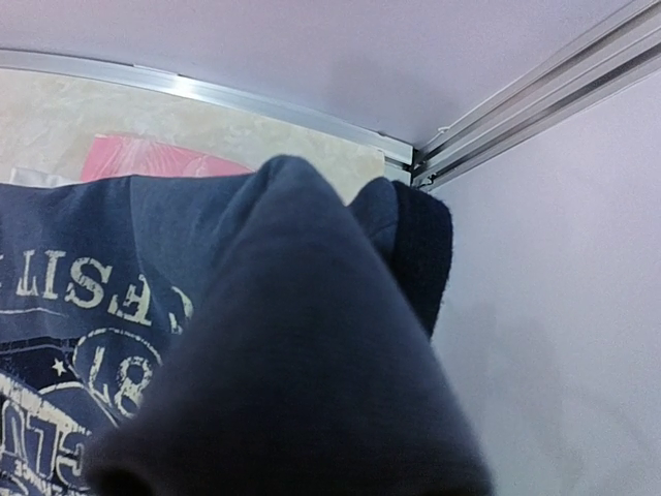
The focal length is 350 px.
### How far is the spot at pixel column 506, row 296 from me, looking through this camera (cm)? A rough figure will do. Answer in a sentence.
It's about 24 cm away.

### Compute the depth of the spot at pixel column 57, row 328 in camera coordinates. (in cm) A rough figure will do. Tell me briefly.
About 15 cm from the camera.

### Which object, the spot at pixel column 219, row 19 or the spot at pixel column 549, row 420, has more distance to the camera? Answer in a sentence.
I'd go with the spot at pixel column 219, row 19.

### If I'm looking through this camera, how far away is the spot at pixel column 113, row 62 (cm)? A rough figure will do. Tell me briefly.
Roughly 23 cm.

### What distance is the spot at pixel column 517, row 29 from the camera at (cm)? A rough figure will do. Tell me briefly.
Depth: 17 cm.

